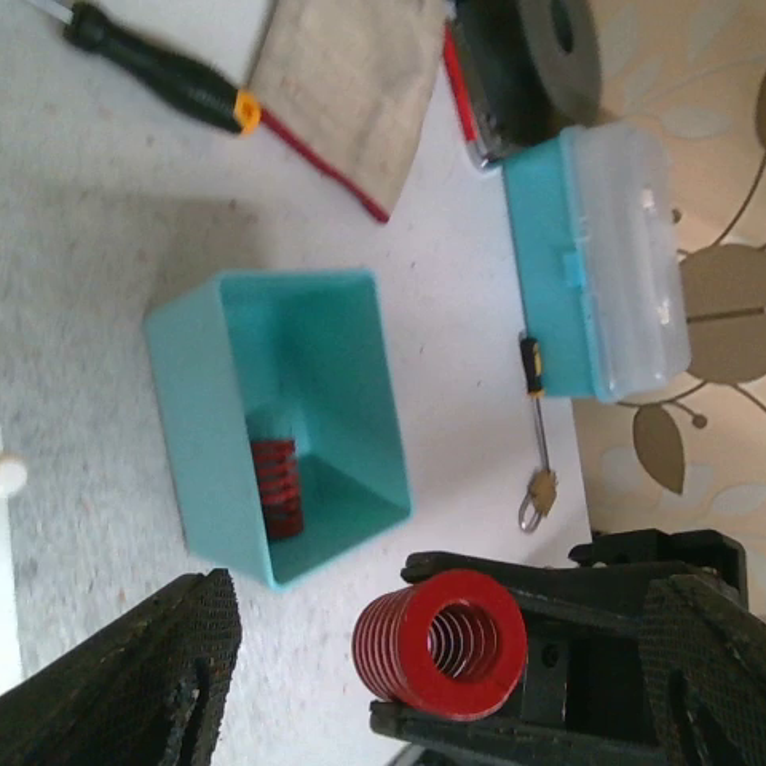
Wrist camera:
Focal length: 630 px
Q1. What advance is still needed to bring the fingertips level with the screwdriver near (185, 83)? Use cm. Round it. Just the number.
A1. 27

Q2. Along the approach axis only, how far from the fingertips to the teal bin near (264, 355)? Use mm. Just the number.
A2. 269

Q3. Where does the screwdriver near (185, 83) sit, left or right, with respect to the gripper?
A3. left

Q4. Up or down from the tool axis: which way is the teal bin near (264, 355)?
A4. down

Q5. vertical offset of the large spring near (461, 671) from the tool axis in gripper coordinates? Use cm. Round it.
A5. down 3

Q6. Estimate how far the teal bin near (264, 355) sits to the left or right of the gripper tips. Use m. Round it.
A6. left 0.11

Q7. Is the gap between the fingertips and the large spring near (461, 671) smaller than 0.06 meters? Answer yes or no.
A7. yes

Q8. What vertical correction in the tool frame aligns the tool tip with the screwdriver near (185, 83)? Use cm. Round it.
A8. up 8

